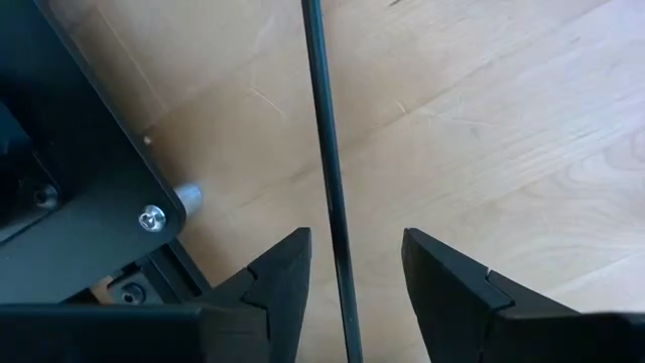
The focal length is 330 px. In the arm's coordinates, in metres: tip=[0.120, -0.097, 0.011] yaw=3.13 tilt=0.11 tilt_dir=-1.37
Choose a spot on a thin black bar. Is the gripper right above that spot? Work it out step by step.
Thin black bar: at (339, 215)
Where the gripper would land: (351, 215)
Gap right in the image: about -0.006 m
Gap up in the image: about 0.002 m
Image right, in the arm's axes = (cos(yaw), sin(yaw)) = (cos(3.13), sin(3.13)) = (-1.000, 0.012)
Image up, in the arm's axes = (-sin(yaw), cos(yaw)) = (-0.012, -1.000)
Move = gap right * image right + gap up * image up = -0.006 * (-1.000, 0.012) + 0.002 * (-0.012, -1.000) = (0.006, -0.002) m
Goal = tip + move = (0.120, -0.097) + (0.006, -0.002) = (0.126, -0.099) m
Length of the move = sqrt(0.006^2 + (-0.002)^2) = 0.006 m
Lined up (within 0.02 m)? 0.006 < 0.02, so yes
